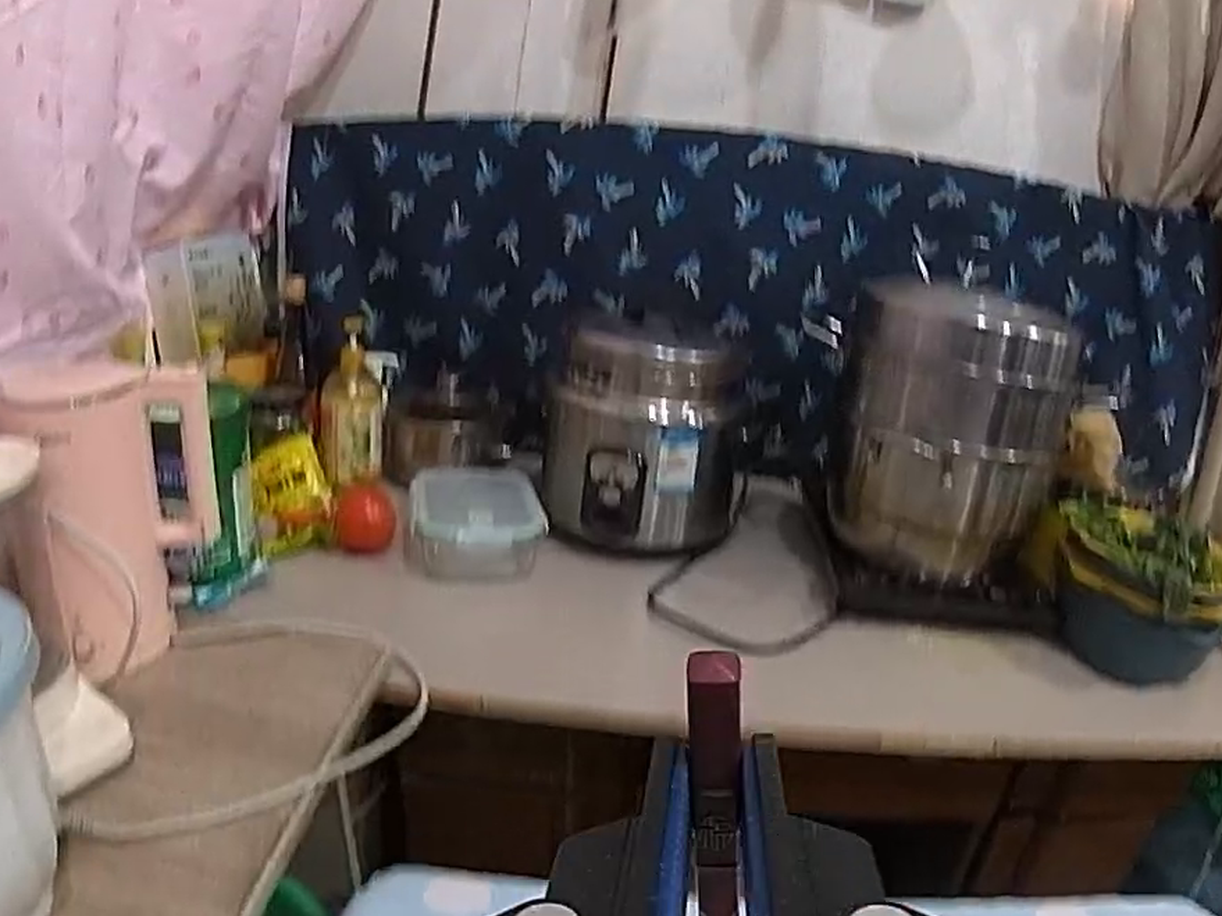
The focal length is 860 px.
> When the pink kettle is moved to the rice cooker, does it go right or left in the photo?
right
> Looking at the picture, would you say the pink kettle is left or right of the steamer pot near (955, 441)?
left
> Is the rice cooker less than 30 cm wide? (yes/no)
yes
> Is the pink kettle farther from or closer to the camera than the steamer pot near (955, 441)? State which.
closer
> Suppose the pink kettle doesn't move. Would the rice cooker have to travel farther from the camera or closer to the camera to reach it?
closer
